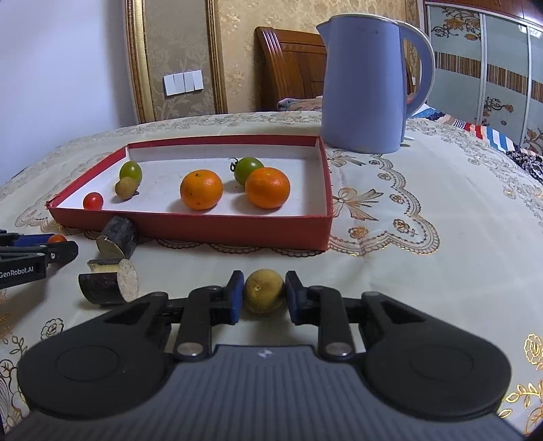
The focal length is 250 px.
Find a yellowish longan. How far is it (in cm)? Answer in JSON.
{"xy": [264, 291], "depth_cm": 12.8}
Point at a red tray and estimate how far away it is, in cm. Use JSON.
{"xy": [190, 225], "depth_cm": 19.6}
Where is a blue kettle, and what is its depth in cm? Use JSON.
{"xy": [367, 80], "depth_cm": 32.1}
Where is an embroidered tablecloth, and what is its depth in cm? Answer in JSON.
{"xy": [424, 238], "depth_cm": 19.6}
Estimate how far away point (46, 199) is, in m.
0.313
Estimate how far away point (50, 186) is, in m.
0.359
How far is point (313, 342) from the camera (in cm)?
13.1
